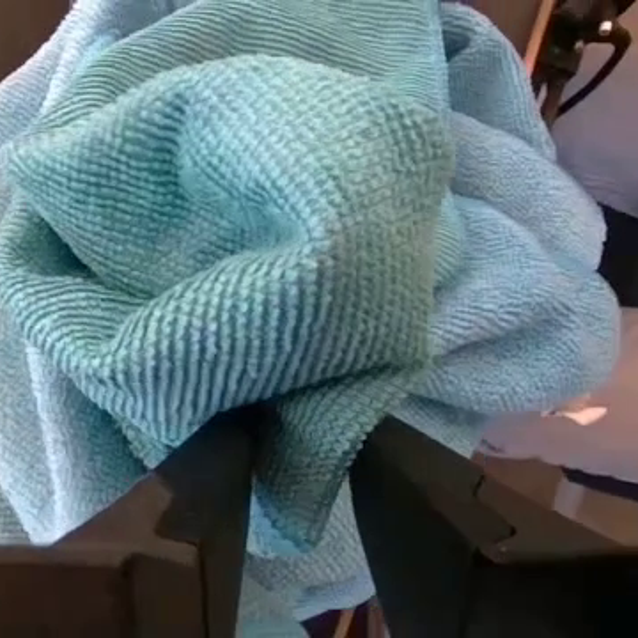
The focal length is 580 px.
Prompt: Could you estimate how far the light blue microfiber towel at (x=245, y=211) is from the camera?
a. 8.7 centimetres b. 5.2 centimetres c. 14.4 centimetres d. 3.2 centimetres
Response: a

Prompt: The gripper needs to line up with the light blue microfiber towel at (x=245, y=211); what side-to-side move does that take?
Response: left 1.0 centimetres

